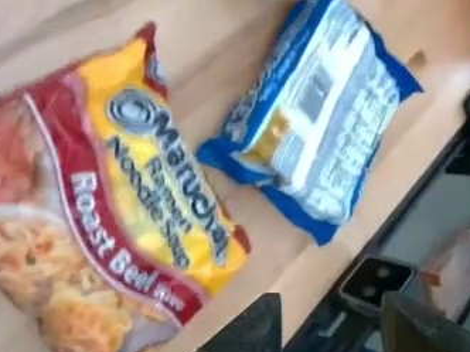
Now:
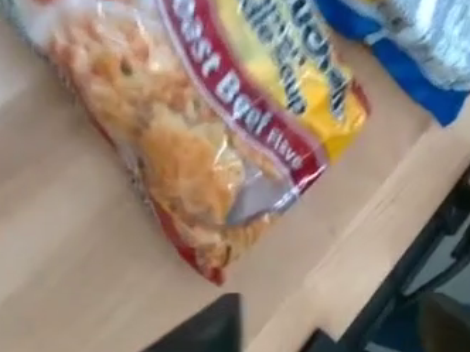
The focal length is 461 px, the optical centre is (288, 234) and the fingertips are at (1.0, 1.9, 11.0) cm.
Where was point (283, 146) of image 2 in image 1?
[168, 295]
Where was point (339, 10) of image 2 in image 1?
[230, 165]
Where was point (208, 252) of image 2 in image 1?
out of view
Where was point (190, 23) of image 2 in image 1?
[90, 216]
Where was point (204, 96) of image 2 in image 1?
[98, 270]
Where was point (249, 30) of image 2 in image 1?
[143, 212]
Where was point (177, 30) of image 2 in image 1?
[78, 223]
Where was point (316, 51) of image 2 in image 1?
[202, 215]
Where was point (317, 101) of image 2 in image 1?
[200, 255]
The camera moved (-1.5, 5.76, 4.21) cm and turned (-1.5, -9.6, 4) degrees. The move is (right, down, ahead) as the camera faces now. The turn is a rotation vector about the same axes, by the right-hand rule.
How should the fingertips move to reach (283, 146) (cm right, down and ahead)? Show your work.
Match in image 1: (168, 295)
Lens distortion: small
With the camera's turn undone = (168, 295) rotated by (1.5, 9.6, -4) degrees = (252, 287)
Disparity in y = 287 - 146 = 141 px
Pixels from centre = 287 - 234 = 53 px
Depth = (focal length * move down - pixels from centre * move ahead) / disparity = (461 * 5.76 - 53 * 4.21) / 141 = (2655.36 - 223.13) / 141 = 2432.23 / 141 = 17.2 cm
Right of the camera = (x - centre x) * depth / focal length = (283 - 288) * 17.2 / 461 = -0.2 cm
Down from the camera = (y - centre y) * depth / focal length = (146 - 234) * 17.2 / 461 = -3.3 cm
From the fingertips = (right, down, depth) - fingertips = (-0.2, -3.3, 17.2) - (1.0, 1.9, 11.0) = (-1.2, -5.2, 6.2) cm
Is that point where the fingertips would close? no
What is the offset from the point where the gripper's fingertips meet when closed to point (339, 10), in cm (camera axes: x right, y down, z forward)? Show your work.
Match in image 1: (230, 165)
Lens distortion: small
With the camera's turn undone = (230, 165) rotated by (1.5, 9.6, -4) degrees = (302, 155)
Disparity in y = 155 - 10 = 145 px
Pixels from centre = 155 - 234 = -79 px
Depth = (focal length * move down - pixels from centre * move ahead) / disparity = (461 * 5.76 - (-79) * 4.21) / 145 = (2655.36 - (-332.59)) / 145 = 2987.95 / 145 = 20.6 cm
Right of the camera = (x - centre x) * depth / focal length = (339 - 288) * 20.6 / 461 = 2.3 cm
Down from the camera = (y - centre y) * depth / focal length = (10 - 234) * 20.6 / 461 = -10.0 cm
From the fingertips = (right, down, depth) - fingertips = (2.3, -10.0, 20.6) - (1.0, 1.9, 11.0) = (1.3, -11.9, 9.6) cm
Is that point where the fingertips would close? no
